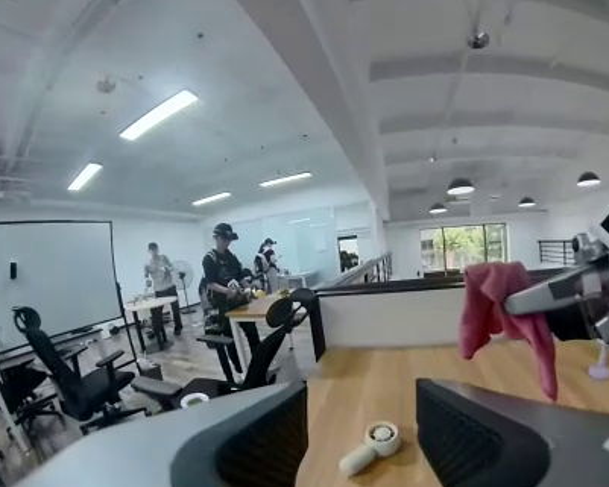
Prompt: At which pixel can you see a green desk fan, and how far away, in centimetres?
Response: not found

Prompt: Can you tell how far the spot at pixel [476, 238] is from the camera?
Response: 532cm

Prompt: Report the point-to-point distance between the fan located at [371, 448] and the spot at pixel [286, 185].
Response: 636cm

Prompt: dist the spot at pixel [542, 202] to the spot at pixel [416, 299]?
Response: 741cm

